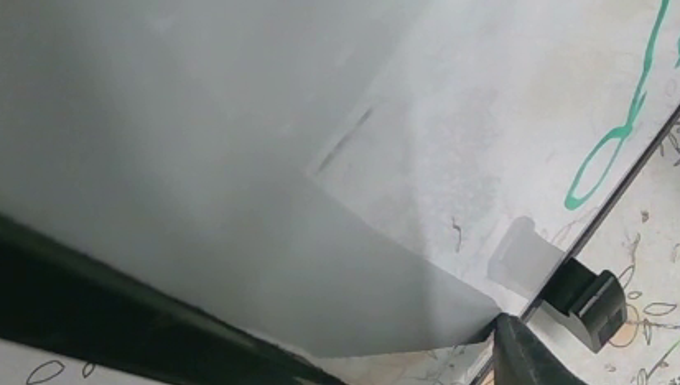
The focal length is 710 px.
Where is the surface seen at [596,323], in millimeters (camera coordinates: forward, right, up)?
(160, 61, -31)

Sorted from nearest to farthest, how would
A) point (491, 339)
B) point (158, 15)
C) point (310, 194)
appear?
point (158, 15) → point (310, 194) → point (491, 339)

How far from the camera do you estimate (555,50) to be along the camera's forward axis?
3.24 inches

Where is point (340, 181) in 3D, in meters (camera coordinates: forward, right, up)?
(0.064, 0.000, 0.001)

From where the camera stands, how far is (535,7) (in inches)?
2.80

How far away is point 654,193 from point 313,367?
0.481 ft

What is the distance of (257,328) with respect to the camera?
0.07 meters

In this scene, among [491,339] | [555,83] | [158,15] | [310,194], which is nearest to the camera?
[158,15]

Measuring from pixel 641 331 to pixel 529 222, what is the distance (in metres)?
0.10

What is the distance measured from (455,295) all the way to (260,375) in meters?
0.04

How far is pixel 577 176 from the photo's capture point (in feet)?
0.42

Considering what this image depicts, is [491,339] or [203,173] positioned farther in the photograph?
[491,339]

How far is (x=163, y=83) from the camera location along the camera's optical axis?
0.143 feet

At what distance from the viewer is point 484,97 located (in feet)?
0.24

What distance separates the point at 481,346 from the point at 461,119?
0.08m

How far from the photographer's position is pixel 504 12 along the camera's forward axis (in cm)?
6.7

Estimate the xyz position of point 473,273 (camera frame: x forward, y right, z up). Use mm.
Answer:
(110, 21, -13)

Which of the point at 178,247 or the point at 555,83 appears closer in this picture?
the point at 178,247

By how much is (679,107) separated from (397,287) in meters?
0.12

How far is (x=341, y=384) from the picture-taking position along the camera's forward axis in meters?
0.10

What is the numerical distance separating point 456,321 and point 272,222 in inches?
2.68

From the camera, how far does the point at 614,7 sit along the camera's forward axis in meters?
0.09

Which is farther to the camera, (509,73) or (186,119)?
(509,73)
